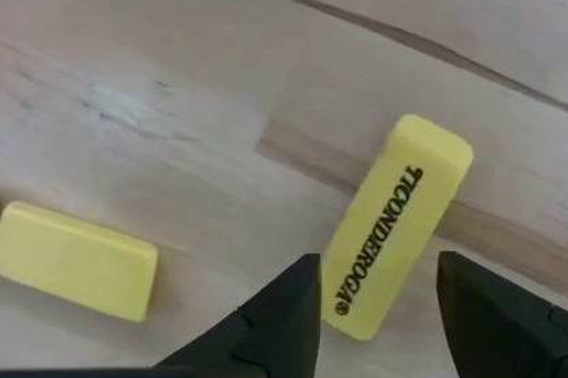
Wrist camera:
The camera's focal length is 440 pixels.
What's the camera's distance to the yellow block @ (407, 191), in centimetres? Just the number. 11.3
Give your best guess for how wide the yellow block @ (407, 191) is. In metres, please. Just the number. 0.022
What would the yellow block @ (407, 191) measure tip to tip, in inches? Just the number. 2.3
